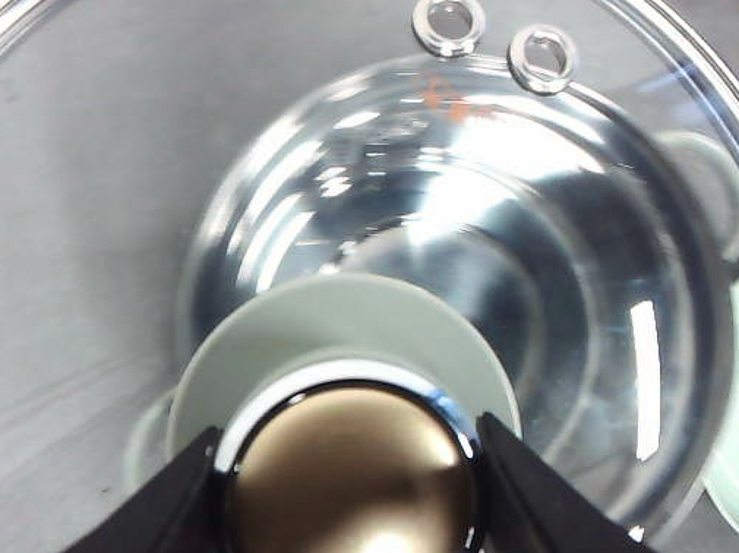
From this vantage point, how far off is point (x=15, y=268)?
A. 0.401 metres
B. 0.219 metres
A
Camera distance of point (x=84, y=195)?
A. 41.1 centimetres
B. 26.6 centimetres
A
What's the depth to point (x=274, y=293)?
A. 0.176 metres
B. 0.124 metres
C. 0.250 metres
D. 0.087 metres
B
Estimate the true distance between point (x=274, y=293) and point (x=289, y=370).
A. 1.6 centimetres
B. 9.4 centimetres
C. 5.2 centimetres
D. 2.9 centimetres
D
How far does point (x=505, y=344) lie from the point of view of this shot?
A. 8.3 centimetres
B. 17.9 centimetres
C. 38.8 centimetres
C
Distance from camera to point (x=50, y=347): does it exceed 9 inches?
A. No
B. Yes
B
